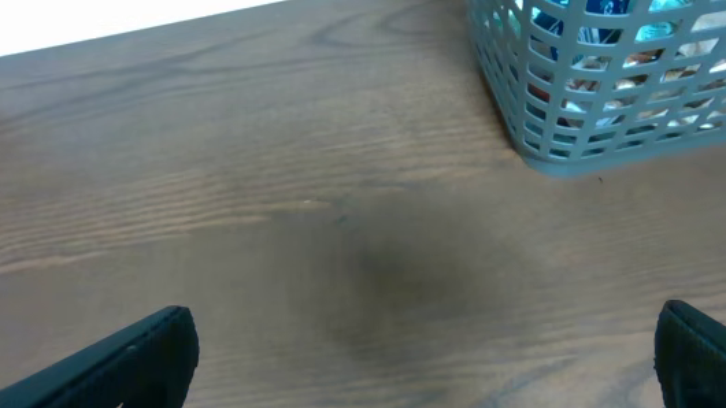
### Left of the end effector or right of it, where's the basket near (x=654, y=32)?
Right, I think.

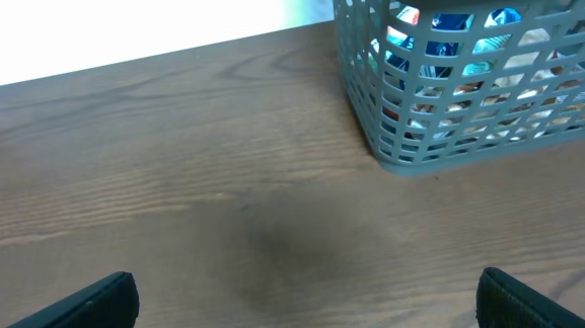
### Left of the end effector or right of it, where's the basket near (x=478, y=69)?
Right, I think.

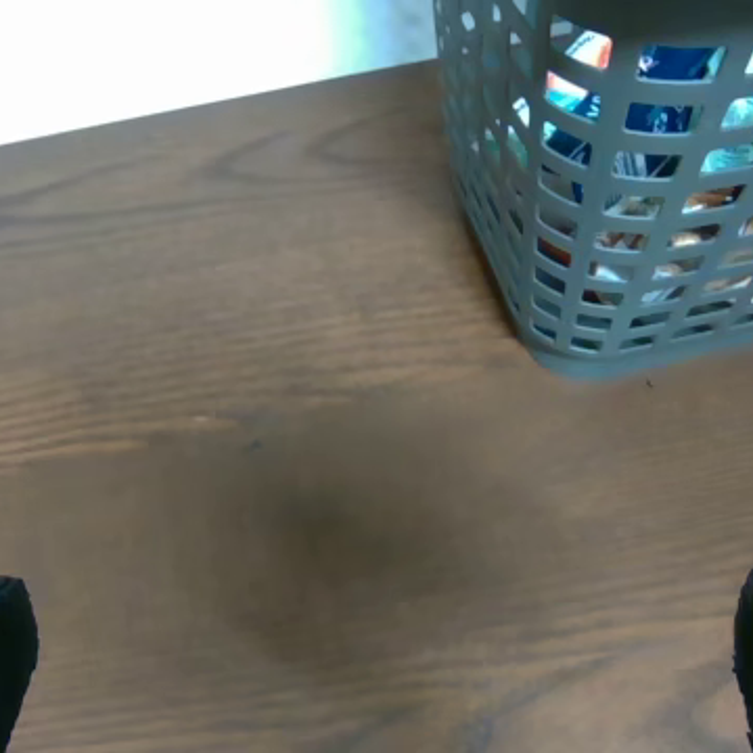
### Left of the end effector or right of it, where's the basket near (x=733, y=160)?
Right, I think.

